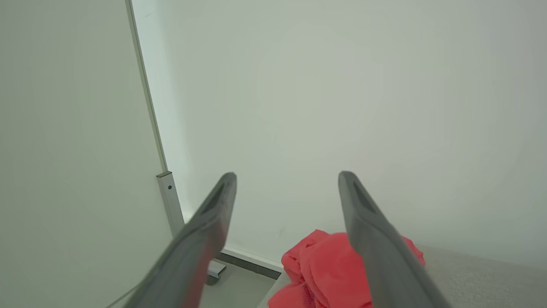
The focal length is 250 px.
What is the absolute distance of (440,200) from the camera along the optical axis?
48.9 cm

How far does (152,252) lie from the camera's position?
0.77 meters

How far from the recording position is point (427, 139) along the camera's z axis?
48.2cm

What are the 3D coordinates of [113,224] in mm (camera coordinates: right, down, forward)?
(-431, 192, 668)

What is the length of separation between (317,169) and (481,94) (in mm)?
358

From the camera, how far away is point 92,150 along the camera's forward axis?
61.8 cm

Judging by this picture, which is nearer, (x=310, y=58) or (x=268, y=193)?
(x=310, y=58)

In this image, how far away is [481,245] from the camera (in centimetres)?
46.5

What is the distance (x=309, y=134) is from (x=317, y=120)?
0.04m

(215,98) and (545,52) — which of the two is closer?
(545,52)

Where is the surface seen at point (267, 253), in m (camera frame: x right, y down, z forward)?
(-0.017, 0.317, 0.763)

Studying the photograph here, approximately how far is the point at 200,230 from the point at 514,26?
57.0cm

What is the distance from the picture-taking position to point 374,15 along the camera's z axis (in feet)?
1.59

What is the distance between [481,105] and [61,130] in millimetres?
861

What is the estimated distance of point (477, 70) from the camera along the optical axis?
0.42 metres

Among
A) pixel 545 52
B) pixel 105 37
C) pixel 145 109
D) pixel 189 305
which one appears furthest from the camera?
pixel 145 109

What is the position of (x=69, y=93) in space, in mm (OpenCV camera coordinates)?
(-456, -137, 571)

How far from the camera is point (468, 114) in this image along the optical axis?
0.44 meters

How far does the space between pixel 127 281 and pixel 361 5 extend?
3.020 feet

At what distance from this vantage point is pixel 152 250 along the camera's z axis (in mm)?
765

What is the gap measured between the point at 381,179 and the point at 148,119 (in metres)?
0.65

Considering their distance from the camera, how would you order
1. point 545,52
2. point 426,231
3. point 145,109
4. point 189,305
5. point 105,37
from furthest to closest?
point 145,109
point 105,37
point 426,231
point 545,52
point 189,305

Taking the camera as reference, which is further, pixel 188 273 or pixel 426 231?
pixel 426 231
